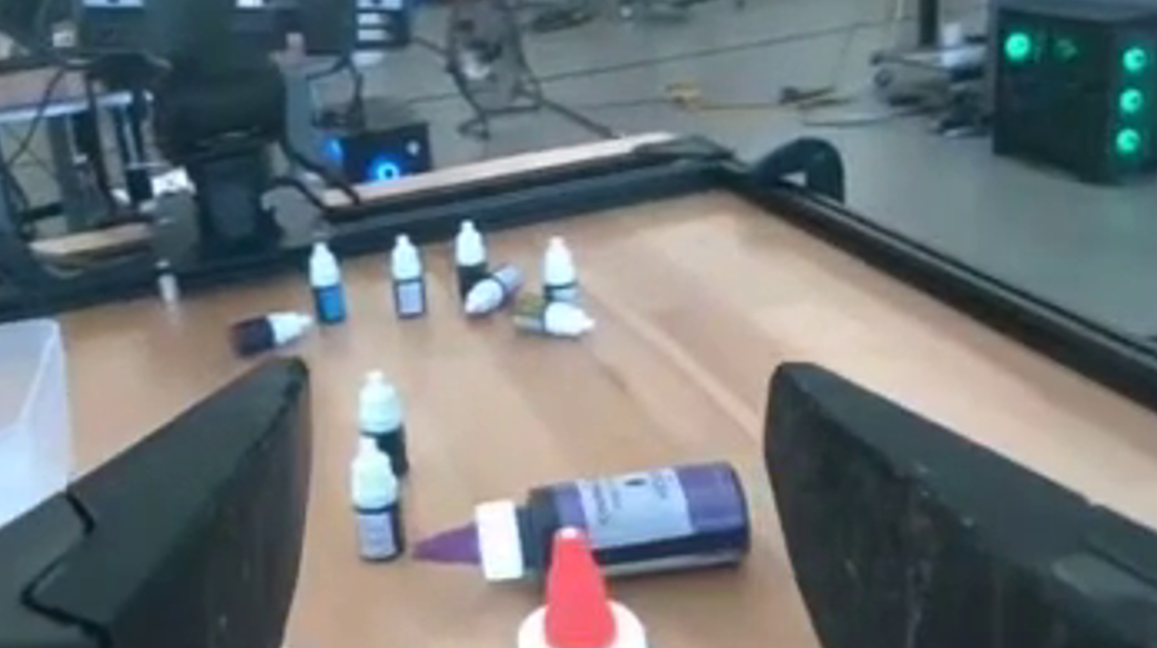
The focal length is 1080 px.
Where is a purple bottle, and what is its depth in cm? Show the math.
Position in the image: (663, 516)
Edge pixels: (416, 547), (747, 511)
Size in the image = √((747 - 416)² + (547 - 511)²) = 333 px
Real size ≈ 11.9 cm
Distance = focal length · real size / size in the image = 1080 · 11.9 / 333 = 38.6 cm
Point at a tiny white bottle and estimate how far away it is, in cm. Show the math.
Position in the image: (377, 490)
Edge pixels: (367, 436), (382, 558)
Size in the image = √((382 - 367)² + (558 - 436)²) = 123 px
Real size ≈ 4.8 cm
Distance = focal length · real size / size in the image = 1080 · 4.8 / 123 = 42.1 cm
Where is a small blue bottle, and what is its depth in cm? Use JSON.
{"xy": [324, 274], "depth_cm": 65.5}
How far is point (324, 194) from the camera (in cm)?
81.4
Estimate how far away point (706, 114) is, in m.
4.036
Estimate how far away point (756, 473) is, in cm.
44.9
